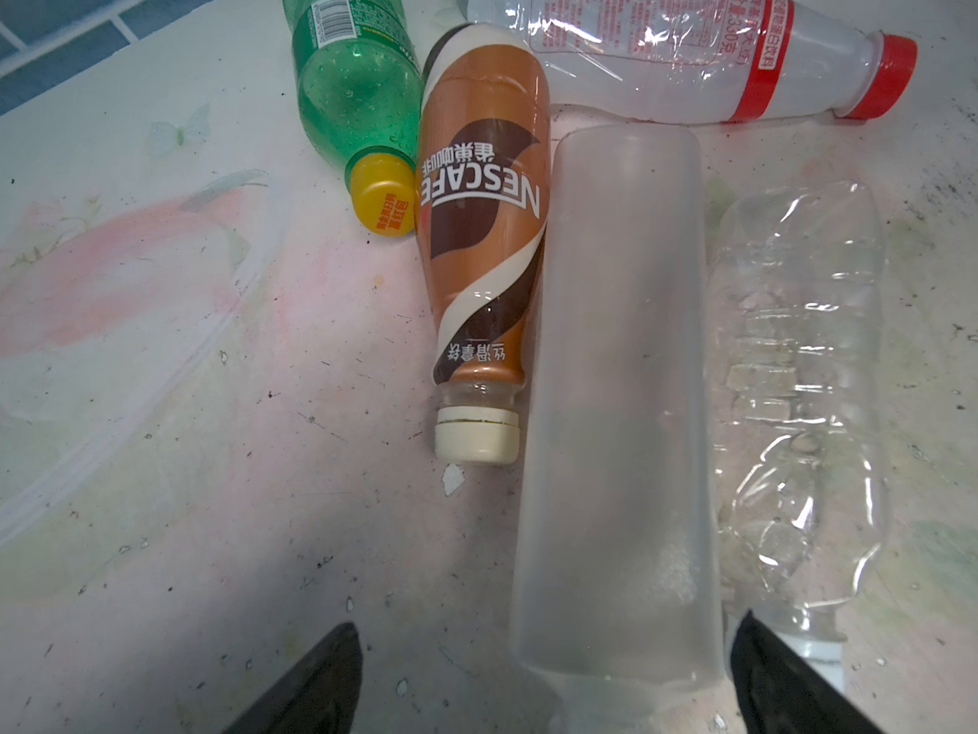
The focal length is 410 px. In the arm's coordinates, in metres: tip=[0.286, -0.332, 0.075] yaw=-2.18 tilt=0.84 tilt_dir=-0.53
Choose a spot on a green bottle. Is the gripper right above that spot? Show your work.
Green bottle: at (358, 77)
Spot straight below the gripper: (555, 612)
Error right in the image ≈ -0.082 m
Error up in the image ≈ 0.204 m
Image right, in the arm's axes = (cos(yaw), sin(yaw)) = (cos(-2.18), sin(-2.18)) = (-0.572, -0.820)
Image up, in the arm's axes = (-sin(yaw), cos(yaw)) = (0.820, -0.572)
Move = error right × image right + error up × image up = -0.082 × (-0.572, -0.820) + 0.204 × (0.820, -0.572) = (0.214, -0.049) m
New position = tip + move = (0.286, -0.332) + (0.214, -0.049) = (0.500, -0.381) m
Length of the move = √(0.214² + (-0.049)²) = 0.220 m
Lined up (within 0.02 m)? 0.220 ≥ 0.02, so no
